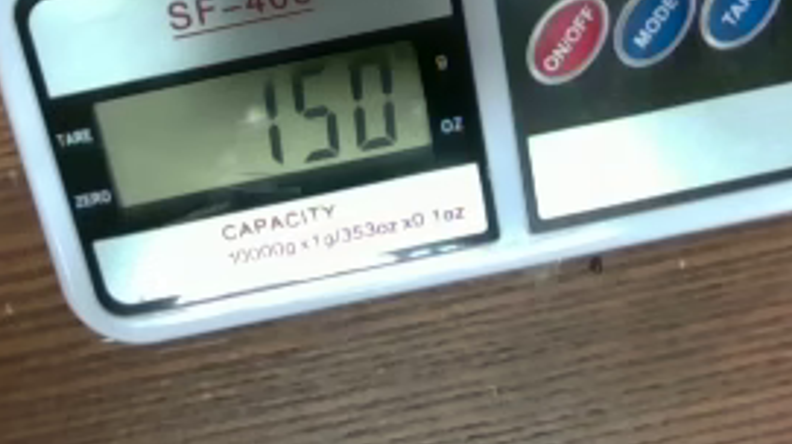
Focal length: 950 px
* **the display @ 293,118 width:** 0.7 inches.
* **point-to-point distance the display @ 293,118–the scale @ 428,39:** 1.0 inches.
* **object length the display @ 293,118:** 2.0 inches.
